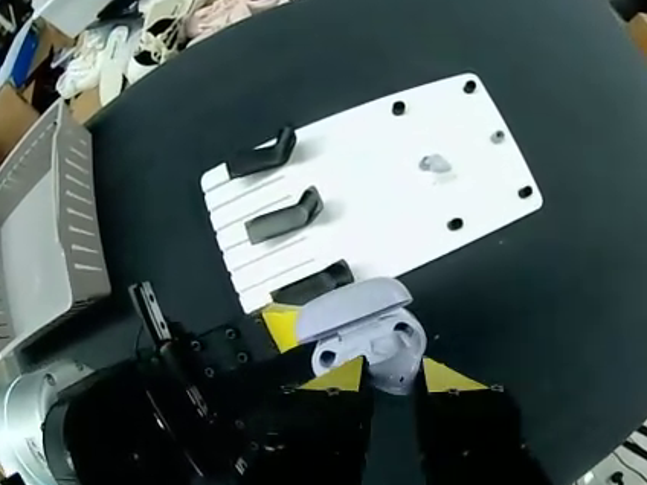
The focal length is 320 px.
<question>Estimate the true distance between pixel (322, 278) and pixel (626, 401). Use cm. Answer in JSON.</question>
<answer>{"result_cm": 40.3}</answer>
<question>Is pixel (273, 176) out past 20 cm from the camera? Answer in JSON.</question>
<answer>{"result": true}</answer>
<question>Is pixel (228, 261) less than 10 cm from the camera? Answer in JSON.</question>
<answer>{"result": false}</answer>
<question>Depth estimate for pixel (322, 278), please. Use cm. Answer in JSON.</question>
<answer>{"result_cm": 25.2}</answer>
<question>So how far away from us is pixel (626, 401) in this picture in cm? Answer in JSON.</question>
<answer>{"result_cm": 22.7}</answer>
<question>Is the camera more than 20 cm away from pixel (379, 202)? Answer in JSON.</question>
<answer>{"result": true}</answer>
